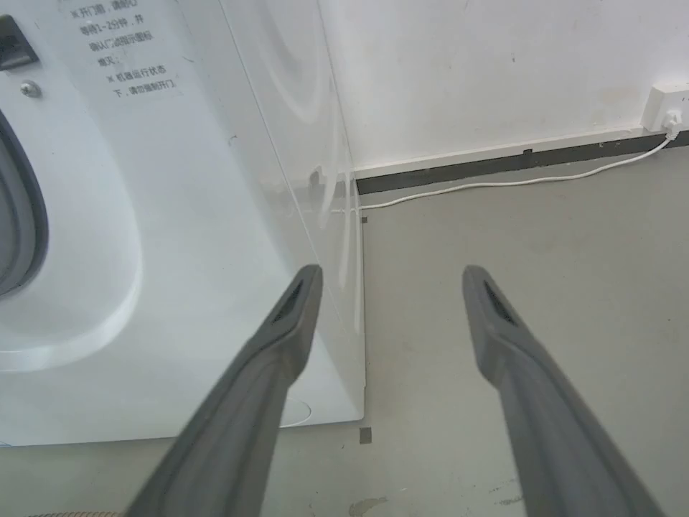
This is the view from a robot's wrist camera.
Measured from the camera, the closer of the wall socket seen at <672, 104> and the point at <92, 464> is the point at <92, 464>.
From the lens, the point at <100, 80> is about 17 centimetres away.
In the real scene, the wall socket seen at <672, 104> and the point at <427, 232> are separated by 57 centimetres, point to point.
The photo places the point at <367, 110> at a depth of 71 centimetres.
